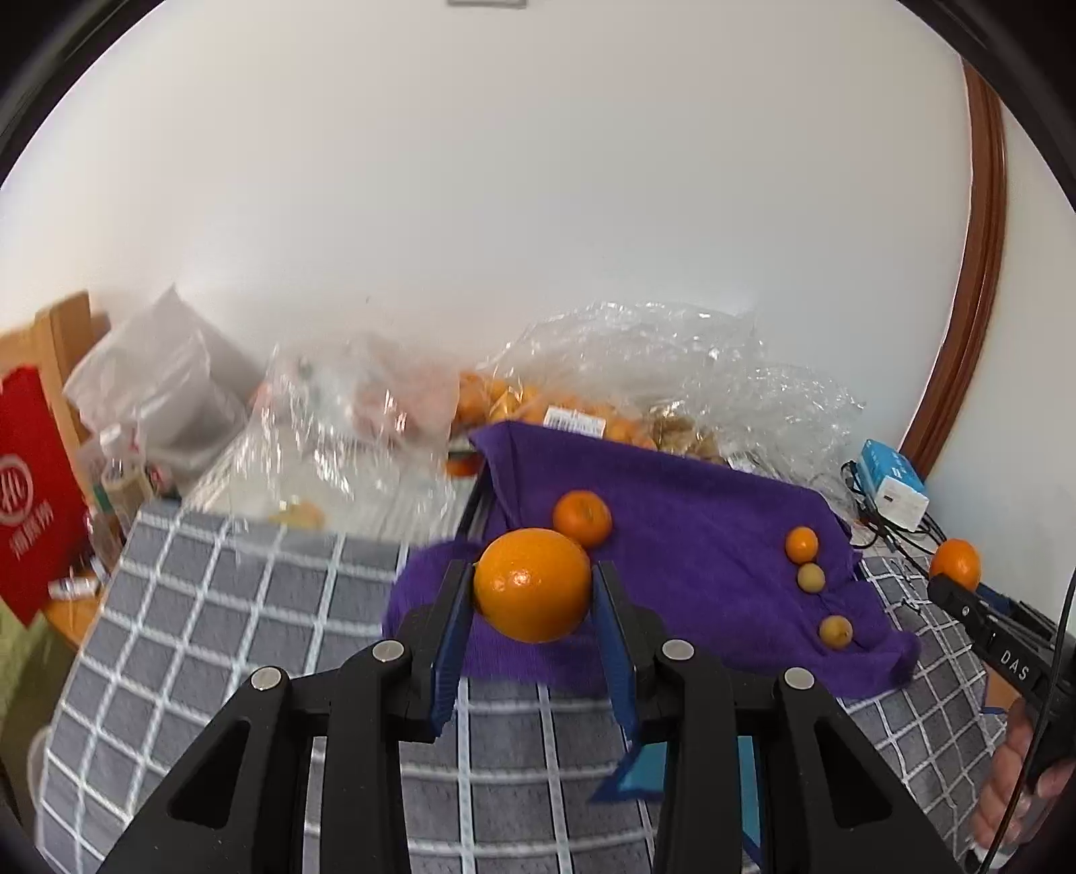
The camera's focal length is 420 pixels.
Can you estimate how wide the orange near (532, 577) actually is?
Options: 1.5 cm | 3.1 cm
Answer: 3.1 cm
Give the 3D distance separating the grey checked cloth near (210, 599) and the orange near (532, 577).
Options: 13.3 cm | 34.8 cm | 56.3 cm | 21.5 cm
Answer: 21.5 cm
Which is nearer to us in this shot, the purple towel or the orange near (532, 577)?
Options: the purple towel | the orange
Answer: the orange
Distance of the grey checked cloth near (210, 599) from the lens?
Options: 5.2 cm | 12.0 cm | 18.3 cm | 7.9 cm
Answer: 18.3 cm
